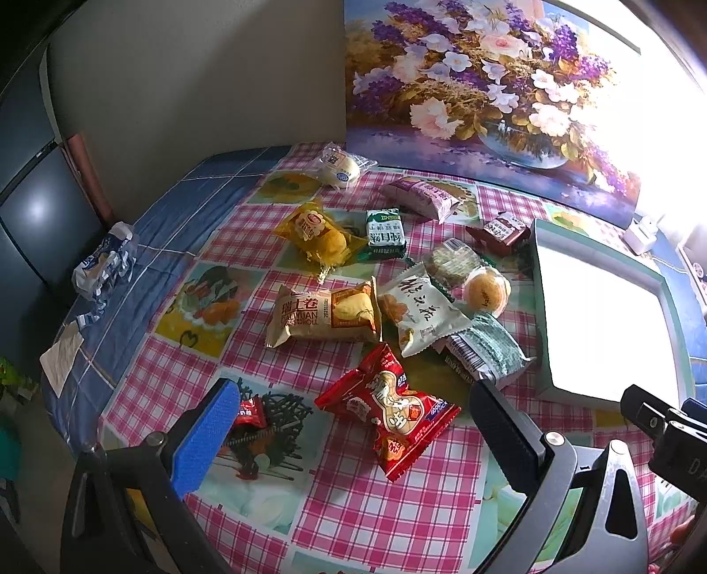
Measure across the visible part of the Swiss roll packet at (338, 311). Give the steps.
Actual span ≈ 9.5 cm
Edge pixels: (271, 315), (379, 309)
Span in pixels = √((379 − 271)² + (315 − 309)²) = 108 px
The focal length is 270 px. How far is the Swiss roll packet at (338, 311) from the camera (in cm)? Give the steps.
Depth = focal length × actual span ÷ span in pixels = 270 × 9.5 ÷ 108 = 23.8 cm
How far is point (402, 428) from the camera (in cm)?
16.1
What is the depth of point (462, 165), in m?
0.39
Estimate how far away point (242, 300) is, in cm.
28.2
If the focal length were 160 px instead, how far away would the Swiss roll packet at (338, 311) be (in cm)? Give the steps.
Depth = focal length × actual span ÷ span in pixels = 160 × 9.5 ÷ 108 = 14.1 cm
